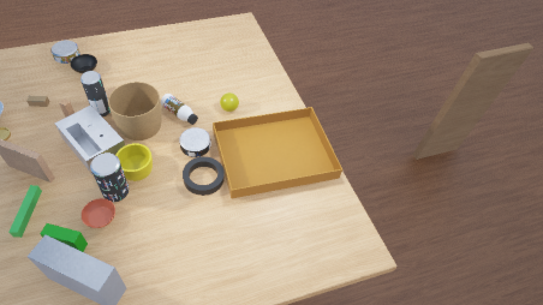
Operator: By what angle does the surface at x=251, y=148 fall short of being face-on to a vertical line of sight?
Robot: 0°
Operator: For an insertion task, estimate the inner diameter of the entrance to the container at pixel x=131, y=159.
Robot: 8.3 centimeters
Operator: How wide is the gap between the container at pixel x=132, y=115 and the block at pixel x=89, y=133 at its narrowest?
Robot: 1.9 centimeters
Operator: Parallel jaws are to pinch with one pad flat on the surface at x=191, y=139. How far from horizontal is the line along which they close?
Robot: 90°
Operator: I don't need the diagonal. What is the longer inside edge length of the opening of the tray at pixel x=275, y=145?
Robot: 29.2 centimeters
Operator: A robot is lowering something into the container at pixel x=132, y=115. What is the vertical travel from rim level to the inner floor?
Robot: 9.8 centimeters
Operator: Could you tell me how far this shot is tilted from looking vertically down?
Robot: 39°
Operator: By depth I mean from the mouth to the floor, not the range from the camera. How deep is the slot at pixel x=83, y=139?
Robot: 4.7 centimeters
